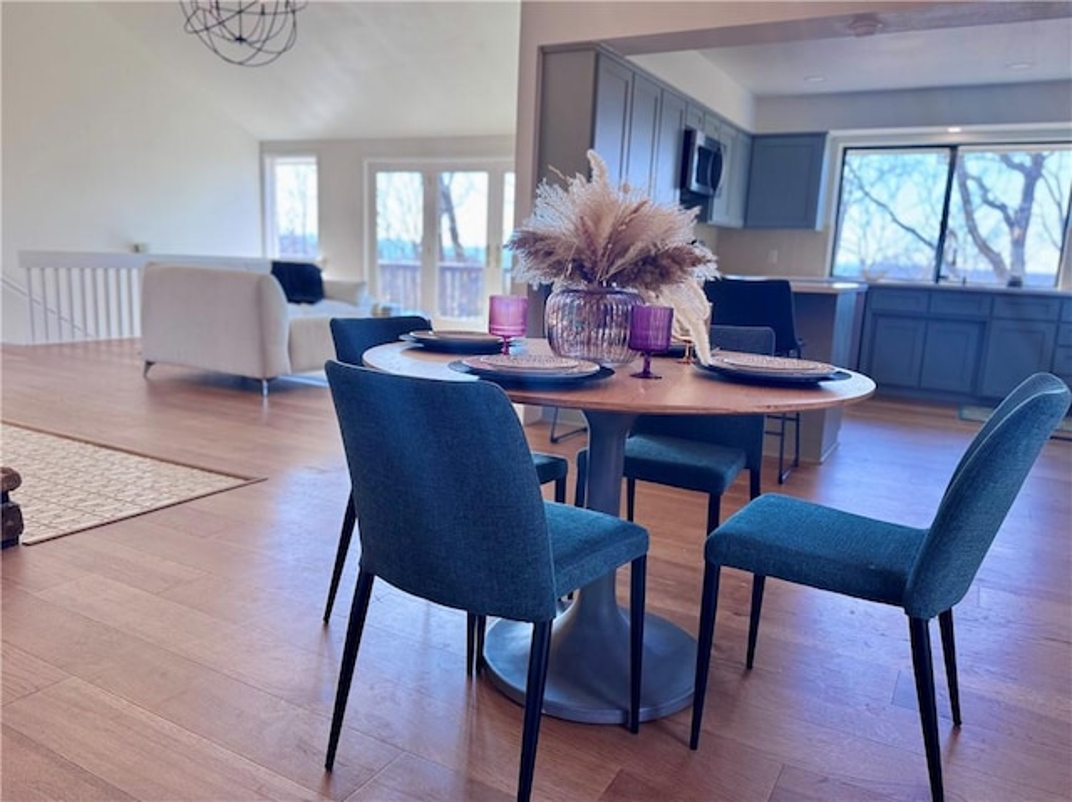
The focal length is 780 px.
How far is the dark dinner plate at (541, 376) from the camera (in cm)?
148.5
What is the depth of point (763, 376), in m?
1.599
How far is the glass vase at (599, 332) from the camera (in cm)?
179.9
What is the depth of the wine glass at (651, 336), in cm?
168.3
